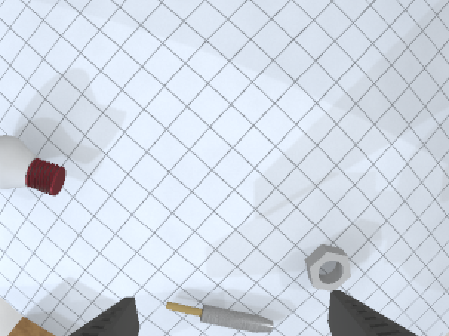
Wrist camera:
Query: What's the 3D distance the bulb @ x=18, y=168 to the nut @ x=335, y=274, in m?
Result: 0.154 metres
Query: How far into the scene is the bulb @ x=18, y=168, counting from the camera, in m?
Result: 0.136 metres
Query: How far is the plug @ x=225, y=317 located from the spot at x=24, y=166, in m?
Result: 0.116 metres
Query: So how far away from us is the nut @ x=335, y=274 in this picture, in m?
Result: 0.164 metres
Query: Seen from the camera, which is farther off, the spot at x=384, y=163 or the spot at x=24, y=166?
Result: the spot at x=384, y=163
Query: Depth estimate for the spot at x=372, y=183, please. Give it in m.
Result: 0.161 metres
